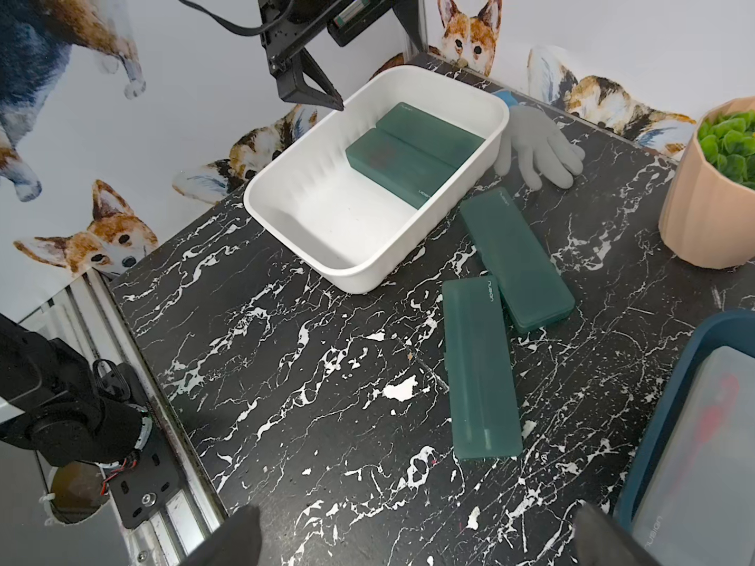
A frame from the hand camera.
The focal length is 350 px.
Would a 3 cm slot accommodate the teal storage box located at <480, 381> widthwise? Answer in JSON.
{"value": false}
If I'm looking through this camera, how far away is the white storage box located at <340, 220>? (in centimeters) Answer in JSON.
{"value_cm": 54.6}
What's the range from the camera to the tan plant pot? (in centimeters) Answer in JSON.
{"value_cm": 35.6}
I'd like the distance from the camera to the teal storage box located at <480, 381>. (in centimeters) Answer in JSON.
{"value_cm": 37.9}
